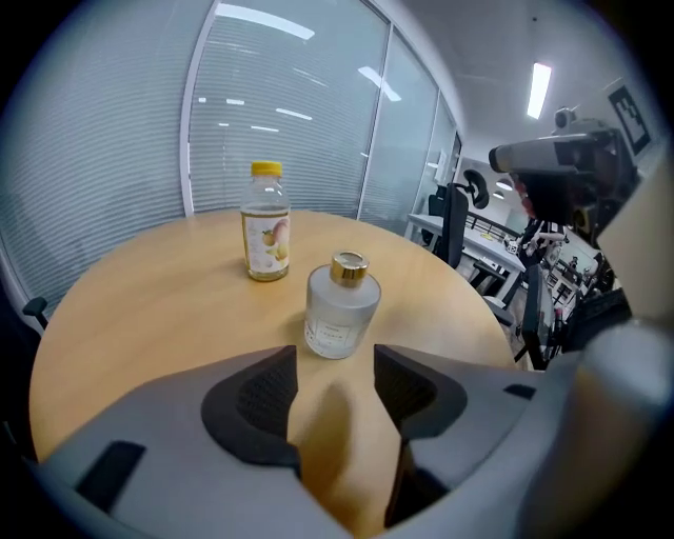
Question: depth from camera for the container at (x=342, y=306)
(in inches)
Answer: Roughly 4.5 inches

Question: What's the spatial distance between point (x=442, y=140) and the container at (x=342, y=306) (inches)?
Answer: Roughly 112.1 inches

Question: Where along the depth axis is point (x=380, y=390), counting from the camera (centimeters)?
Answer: Roughly 8.6 centimeters

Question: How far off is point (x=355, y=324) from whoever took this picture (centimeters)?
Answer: Roughly 12.4 centimeters

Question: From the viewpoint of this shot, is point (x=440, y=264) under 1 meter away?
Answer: Yes

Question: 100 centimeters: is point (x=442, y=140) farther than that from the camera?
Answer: Yes

